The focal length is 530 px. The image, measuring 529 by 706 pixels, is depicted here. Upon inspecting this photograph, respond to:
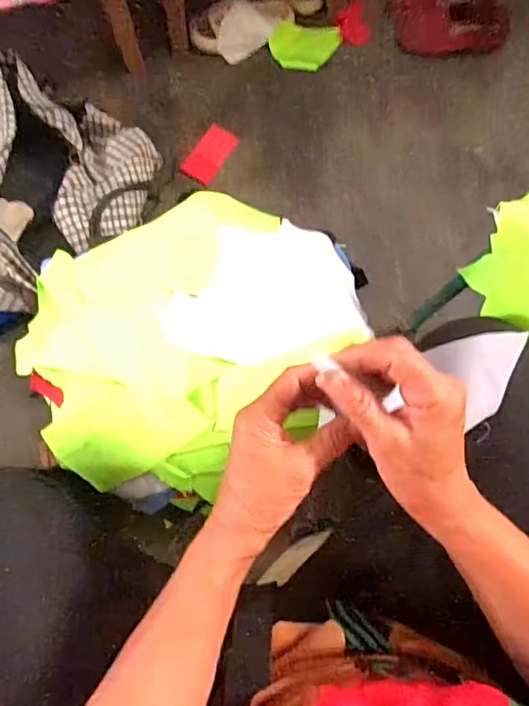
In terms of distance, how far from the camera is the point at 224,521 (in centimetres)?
34.2

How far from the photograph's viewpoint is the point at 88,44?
1.021 meters

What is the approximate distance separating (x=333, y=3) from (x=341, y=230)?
1.803ft

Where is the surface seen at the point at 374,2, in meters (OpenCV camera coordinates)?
(0.243, -0.775, 1.164)

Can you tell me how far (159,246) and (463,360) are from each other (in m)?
0.350

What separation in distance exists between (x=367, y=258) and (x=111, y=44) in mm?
659

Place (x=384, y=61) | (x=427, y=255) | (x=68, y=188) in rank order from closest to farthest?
(x=68, y=188)
(x=427, y=255)
(x=384, y=61)

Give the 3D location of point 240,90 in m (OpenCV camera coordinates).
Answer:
(-0.051, -0.559, 1.123)

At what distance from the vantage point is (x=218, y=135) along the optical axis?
1.080 metres

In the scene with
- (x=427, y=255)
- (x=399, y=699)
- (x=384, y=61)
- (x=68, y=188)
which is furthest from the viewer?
(x=384, y=61)

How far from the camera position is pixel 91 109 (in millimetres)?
1005

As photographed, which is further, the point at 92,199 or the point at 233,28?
the point at 233,28

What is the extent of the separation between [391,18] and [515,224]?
88.8 cm

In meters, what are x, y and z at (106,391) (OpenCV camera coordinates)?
(-0.164, 0.040, 0.545)

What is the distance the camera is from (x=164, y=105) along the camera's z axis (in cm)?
108.4

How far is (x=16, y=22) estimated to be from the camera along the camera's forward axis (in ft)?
3.128

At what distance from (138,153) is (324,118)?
385 millimetres

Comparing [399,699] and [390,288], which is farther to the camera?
[390,288]

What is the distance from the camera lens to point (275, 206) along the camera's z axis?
1.050 m

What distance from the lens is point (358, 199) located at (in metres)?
1.021

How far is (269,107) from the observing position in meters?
1.105

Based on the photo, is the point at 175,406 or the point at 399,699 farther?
the point at 175,406

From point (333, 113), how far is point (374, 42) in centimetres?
22.8
